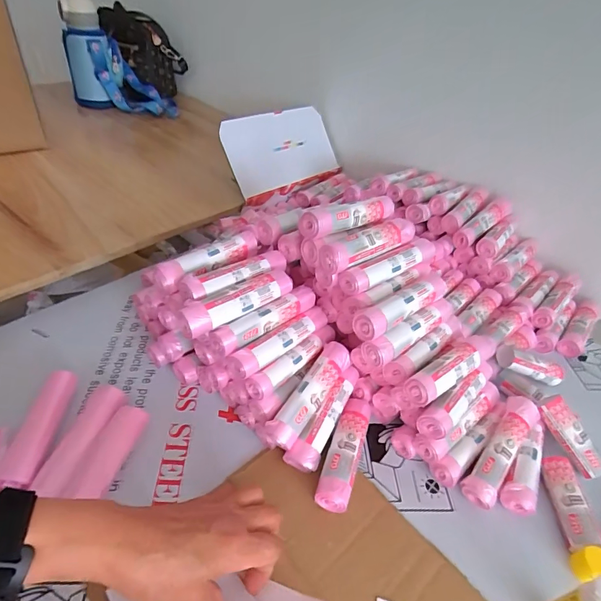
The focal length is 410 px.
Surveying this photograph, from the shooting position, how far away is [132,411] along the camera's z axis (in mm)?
406

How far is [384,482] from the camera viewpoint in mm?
405

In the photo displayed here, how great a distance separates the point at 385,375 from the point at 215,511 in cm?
20.2

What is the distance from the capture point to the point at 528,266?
616 millimetres

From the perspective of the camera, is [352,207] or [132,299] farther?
[132,299]

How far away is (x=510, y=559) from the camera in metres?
0.36

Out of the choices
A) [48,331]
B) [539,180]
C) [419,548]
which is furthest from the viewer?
[539,180]

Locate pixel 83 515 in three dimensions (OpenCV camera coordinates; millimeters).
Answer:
(-140, 139, 265)

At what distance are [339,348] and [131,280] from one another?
1.078ft

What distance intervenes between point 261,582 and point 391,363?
0.695ft

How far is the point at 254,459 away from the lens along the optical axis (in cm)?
40.5

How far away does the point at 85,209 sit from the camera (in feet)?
2.02

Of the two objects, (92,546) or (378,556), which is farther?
(378,556)

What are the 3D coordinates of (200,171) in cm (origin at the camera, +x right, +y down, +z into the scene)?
(-18.6, -24.0, 76.2)

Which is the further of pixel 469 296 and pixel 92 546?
pixel 469 296

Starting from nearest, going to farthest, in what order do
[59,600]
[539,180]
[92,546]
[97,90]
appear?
[92,546] < [59,600] < [539,180] < [97,90]

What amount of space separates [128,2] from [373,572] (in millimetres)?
937

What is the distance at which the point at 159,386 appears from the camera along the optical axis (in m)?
0.46

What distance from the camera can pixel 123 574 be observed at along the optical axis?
0.25 metres

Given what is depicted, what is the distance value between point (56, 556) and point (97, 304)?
0.37 m

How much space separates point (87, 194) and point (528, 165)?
0.75m

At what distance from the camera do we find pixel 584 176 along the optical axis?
70.1cm

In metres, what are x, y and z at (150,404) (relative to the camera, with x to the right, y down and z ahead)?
(-0.163, 0.113, 0.444)
